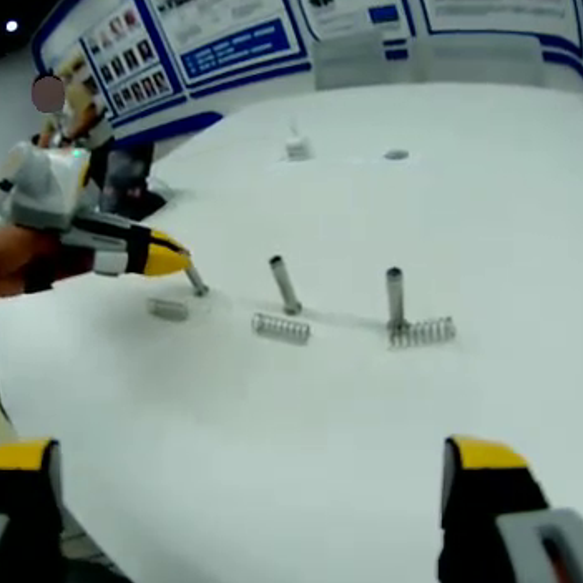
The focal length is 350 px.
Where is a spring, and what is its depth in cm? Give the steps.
Position in the image: (293, 333)
Edge pixels: (253, 323), (309, 335)
Span in pixels = √((309 − 253)² + (335 − 323)²) = 57 px
True span ≈ 5.1 cm
Depth = focal length × true span ÷ span in pixels = 350 × 5.1 ÷ 57 = 31.3 cm
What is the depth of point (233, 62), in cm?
228.5
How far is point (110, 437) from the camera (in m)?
0.263
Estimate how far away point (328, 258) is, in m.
0.353
